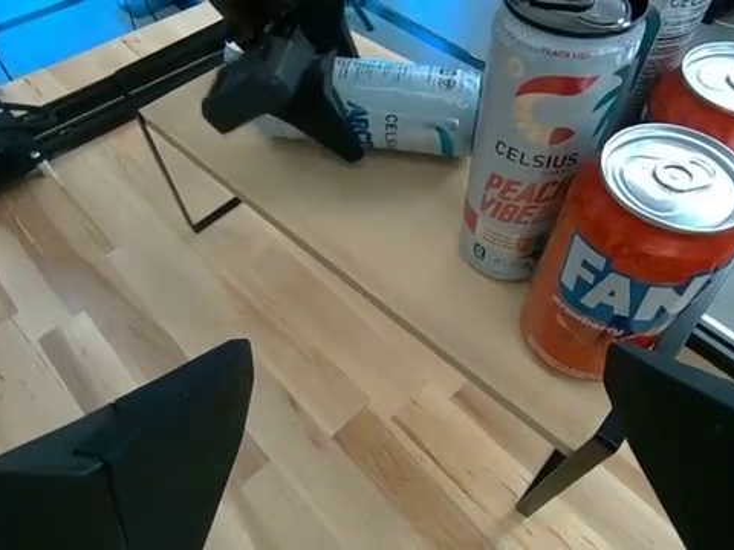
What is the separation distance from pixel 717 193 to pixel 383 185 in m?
0.21

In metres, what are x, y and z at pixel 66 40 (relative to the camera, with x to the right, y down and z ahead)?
(-1.327, -1.039, 2.255)

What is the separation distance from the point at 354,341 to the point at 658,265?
0.988 feet

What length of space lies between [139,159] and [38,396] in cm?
28.6

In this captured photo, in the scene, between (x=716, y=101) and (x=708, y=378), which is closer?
(x=708, y=378)

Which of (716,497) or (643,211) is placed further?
(643,211)

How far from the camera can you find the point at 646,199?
165 millimetres

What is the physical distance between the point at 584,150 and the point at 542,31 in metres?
0.06

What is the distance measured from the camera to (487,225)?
26.1cm

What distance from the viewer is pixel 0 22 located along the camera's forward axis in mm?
2359

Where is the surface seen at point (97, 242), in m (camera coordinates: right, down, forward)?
(-0.274, -0.033, 0.519)

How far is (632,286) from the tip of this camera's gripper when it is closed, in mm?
109

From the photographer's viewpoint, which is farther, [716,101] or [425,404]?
[425,404]

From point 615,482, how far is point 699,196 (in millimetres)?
277

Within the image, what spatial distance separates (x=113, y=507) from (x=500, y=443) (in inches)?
14.28

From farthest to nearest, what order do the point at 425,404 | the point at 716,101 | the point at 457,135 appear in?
the point at 425,404
the point at 457,135
the point at 716,101

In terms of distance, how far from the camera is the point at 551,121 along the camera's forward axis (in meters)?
0.19

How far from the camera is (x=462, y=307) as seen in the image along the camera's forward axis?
28.4 cm

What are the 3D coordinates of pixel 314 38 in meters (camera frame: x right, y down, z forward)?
(-0.036, -0.165, 0.348)

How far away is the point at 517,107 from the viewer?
0.20 metres

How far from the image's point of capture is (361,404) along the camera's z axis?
1.336ft

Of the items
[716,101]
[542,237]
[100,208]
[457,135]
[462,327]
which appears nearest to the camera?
[716,101]

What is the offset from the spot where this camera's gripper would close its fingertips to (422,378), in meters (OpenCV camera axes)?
(0.031, 0.069, 0.309)

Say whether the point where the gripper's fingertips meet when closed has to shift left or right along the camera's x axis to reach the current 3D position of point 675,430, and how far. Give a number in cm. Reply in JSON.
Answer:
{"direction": "right", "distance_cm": 3.6}

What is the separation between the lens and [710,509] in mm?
74

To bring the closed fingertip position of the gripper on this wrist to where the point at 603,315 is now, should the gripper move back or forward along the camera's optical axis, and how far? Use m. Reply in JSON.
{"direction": "forward", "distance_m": 0.090}

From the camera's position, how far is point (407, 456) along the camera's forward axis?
382 millimetres
